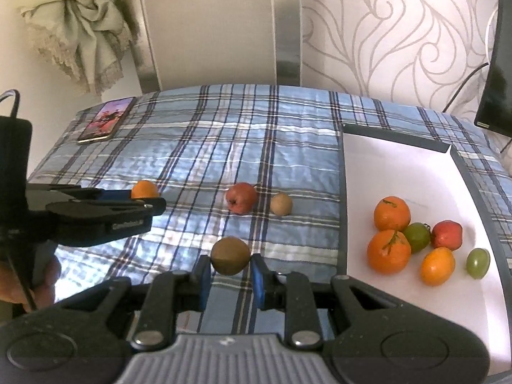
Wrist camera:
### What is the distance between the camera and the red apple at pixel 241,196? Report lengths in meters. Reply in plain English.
The depth of the red apple at pixel 241,196 is 0.26 m.

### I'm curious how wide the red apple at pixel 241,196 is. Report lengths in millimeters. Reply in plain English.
The red apple at pixel 241,196 is approximately 31 mm in width.

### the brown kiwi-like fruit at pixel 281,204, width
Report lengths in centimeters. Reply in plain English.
To fit around the brown kiwi-like fruit at pixel 281,204, the fingers should spread 2 cm.

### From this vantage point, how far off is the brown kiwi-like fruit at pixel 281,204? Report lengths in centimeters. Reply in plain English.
Measured from the camera, the brown kiwi-like fruit at pixel 281,204 is 26 cm away.

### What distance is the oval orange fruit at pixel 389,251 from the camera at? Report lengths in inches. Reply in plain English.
The oval orange fruit at pixel 389,251 appears at a camera distance of 7 in.

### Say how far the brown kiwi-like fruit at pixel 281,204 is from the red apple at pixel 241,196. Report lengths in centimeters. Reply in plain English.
The distance separating the brown kiwi-like fruit at pixel 281,204 and the red apple at pixel 241,196 is roughly 4 cm.

